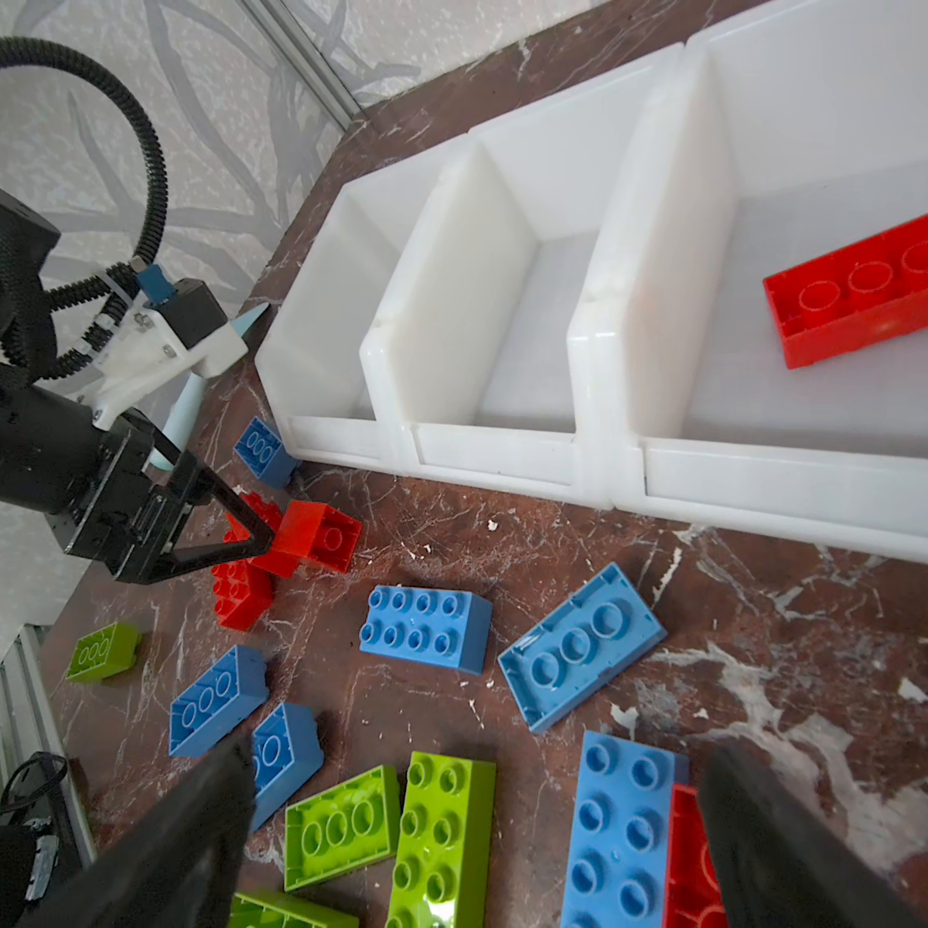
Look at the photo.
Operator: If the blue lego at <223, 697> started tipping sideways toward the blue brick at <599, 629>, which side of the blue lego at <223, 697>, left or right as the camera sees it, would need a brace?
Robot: Right.
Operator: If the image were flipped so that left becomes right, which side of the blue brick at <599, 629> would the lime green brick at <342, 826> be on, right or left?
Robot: Right.
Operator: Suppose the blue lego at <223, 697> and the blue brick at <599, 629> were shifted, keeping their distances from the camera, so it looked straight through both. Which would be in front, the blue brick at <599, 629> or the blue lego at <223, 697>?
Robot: The blue brick.
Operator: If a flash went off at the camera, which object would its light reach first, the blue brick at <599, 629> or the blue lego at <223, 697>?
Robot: The blue brick.
